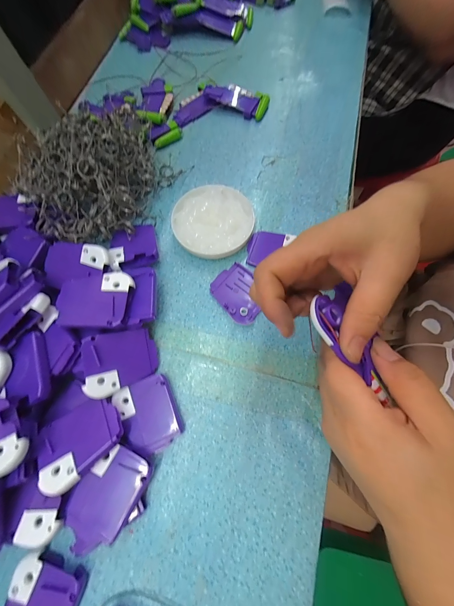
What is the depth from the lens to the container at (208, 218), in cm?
27.7
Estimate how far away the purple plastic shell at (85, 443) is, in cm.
19.1
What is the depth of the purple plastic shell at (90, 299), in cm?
22.2
